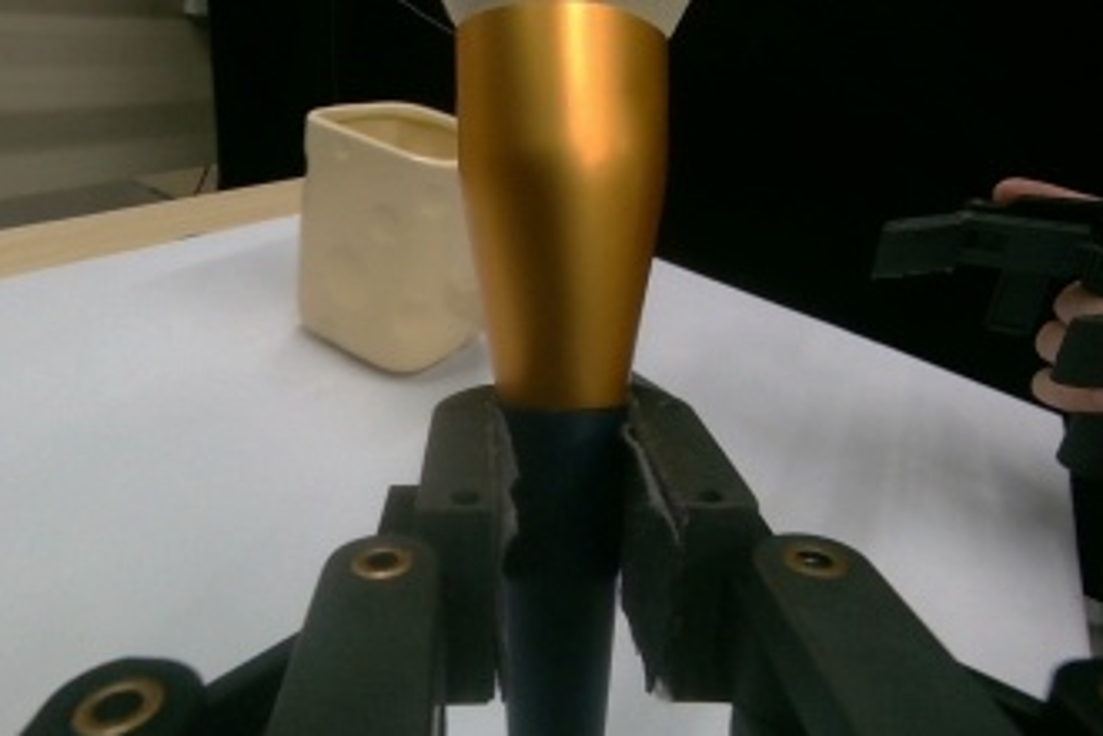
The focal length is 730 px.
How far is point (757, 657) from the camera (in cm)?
6.0
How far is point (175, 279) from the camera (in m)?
0.393
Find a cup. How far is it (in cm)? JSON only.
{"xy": [386, 286], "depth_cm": 32.4}
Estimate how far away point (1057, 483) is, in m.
0.394
